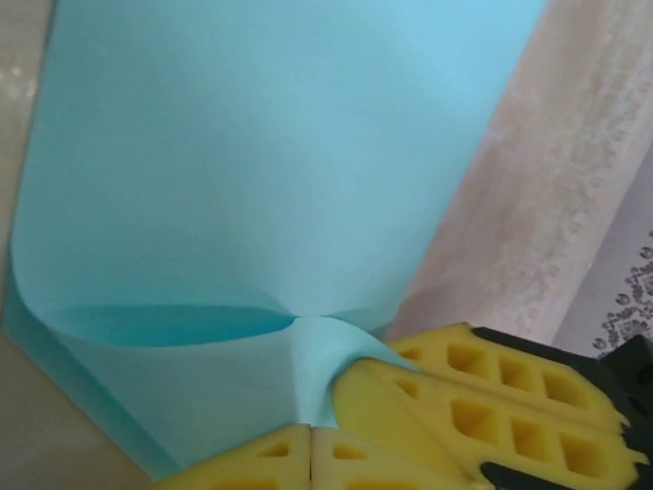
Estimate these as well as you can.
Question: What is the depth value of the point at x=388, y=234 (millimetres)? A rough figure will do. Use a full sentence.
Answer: Measured from the camera, the point at x=388, y=234 is 118 millimetres away.

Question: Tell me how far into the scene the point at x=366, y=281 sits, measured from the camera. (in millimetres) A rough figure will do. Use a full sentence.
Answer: The point at x=366, y=281 lies at roughly 118 millimetres from the camera.

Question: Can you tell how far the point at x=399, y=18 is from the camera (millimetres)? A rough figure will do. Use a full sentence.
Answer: The camera sees the point at x=399, y=18 at a depth of 87 millimetres.

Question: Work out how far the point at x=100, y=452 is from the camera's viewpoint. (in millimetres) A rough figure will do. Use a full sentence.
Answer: The point at x=100, y=452 sits 70 millimetres from the camera.

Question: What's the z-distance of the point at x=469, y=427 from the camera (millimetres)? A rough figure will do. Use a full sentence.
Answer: From where the picture was taken, the point at x=469, y=427 is about 113 millimetres away.

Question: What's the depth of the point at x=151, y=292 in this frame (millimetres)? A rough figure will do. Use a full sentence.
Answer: The point at x=151, y=292 lies at roughly 66 millimetres from the camera.

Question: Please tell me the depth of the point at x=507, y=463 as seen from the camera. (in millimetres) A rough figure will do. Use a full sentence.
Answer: The camera sees the point at x=507, y=463 at a depth of 98 millimetres.

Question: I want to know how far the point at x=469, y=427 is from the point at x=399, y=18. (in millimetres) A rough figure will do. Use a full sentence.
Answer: distance from the point at x=469, y=427 to the point at x=399, y=18 is roughly 86 millimetres

